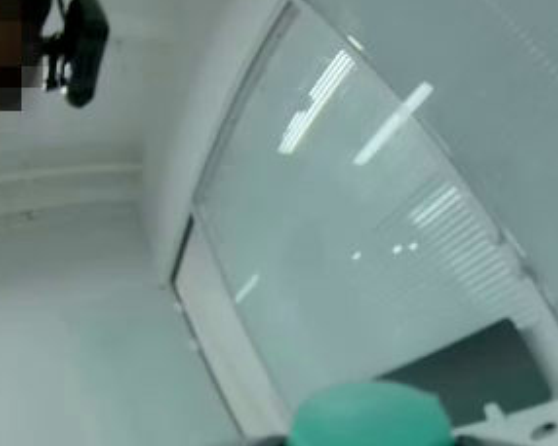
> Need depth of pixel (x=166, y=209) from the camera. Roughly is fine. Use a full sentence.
In this image, the depth of pixel (x=166, y=209) is roughly 234 centimeters.
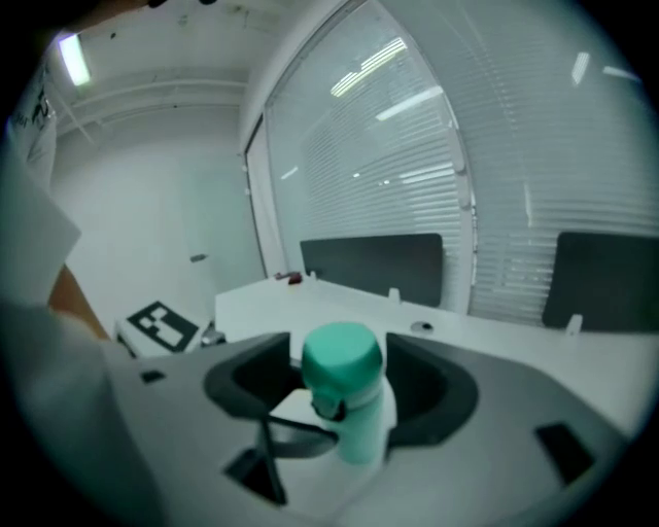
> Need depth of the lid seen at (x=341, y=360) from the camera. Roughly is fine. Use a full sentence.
In this image, the depth of the lid seen at (x=341, y=360) is roughly 8 centimeters.
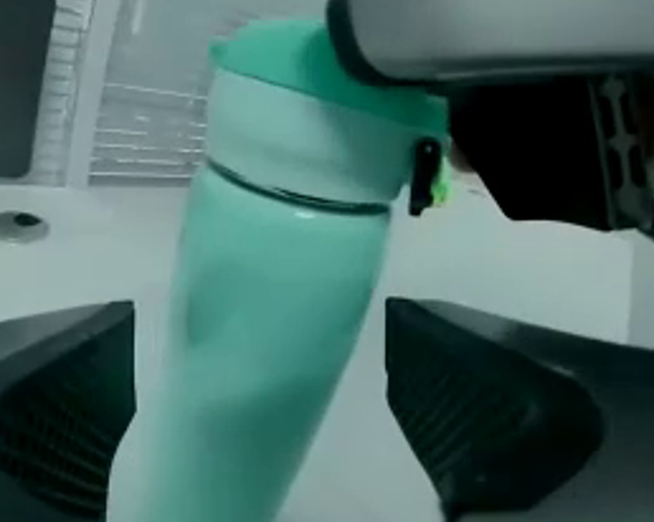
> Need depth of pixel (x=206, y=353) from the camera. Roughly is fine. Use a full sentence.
In this image, the depth of pixel (x=206, y=353) is roughly 11 centimeters.
